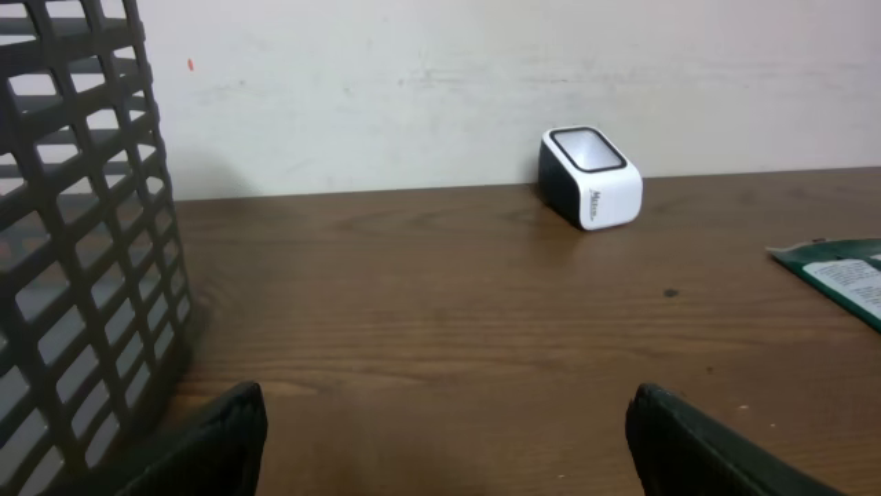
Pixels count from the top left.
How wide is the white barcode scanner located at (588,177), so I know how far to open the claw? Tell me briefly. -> 120 millimetres, roughly.
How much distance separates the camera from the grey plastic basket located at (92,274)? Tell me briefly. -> 206 millimetres from the camera.
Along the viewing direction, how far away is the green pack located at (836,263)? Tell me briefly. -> 430 millimetres or so.
